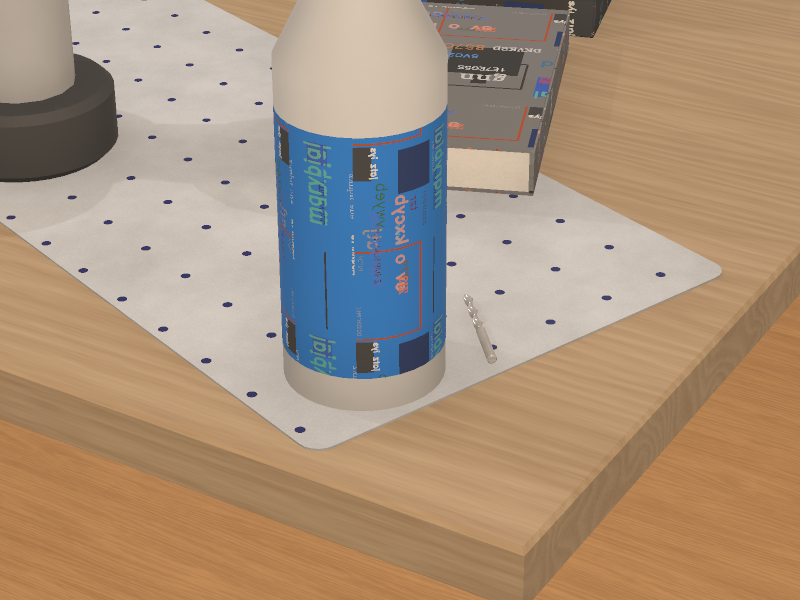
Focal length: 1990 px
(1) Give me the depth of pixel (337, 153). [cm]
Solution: 73.2
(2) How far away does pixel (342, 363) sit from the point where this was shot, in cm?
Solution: 77.7
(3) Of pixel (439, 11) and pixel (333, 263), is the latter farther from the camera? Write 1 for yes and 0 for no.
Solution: 0
